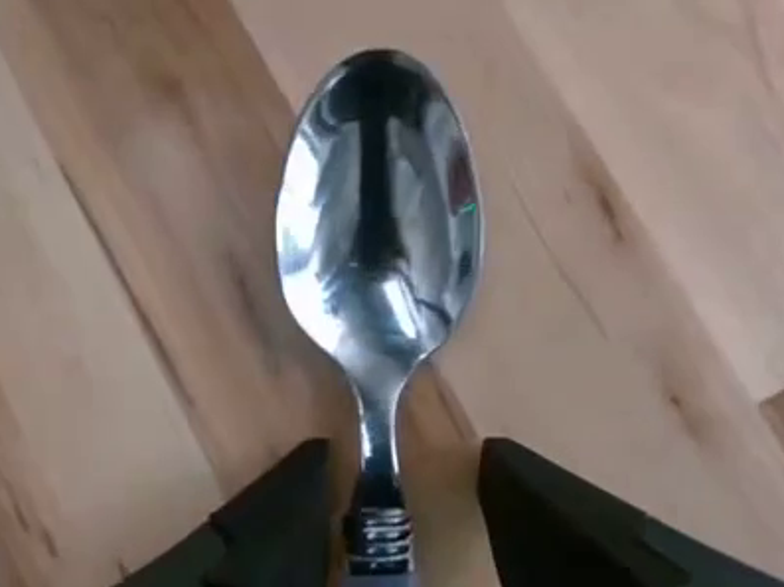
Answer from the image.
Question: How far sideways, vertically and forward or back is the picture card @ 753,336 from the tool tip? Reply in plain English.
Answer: I can't find the picture card in this picture.

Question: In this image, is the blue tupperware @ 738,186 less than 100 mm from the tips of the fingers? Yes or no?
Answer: This photo doesn't show any blue tupperware.

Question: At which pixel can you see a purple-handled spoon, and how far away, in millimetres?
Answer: 378,196, 100 mm

